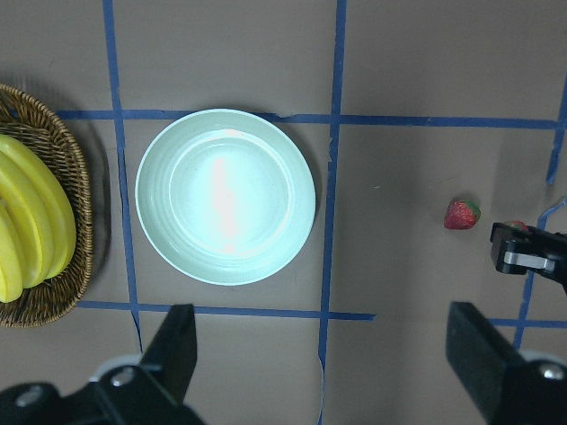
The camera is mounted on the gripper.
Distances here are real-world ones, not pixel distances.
**Length of the straight line joining the spot at pixel (x=291, y=263) and the spot at pixel (x=163, y=385)?**
~39.3 centimetres

**How much distance separates the camera from the spot at pixel (x=163, y=385)?**
~10.9 centimetres

**How far into the scene is the spot at pixel (x=196, y=410), counting from the camera?**
~56.9 centimetres

**What is the range offset of the spot at pixel (x=293, y=379) behind the spot at pixel (x=394, y=128)?**
~9.7 centimetres

**What is the distance between the camera and the spot at pixel (x=291, y=263)?**
~50.0 centimetres

**Would you say the spot at pixel (x=411, y=163) is behind the spot at pixel (x=266, y=352), depth-wise, from the camera's view? (yes/no)**
no

**Not the pixel distance, the real one: how far is the spot at pixel (x=196, y=410) from the spot at pixel (x=411, y=163)?**
~42.5 centimetres

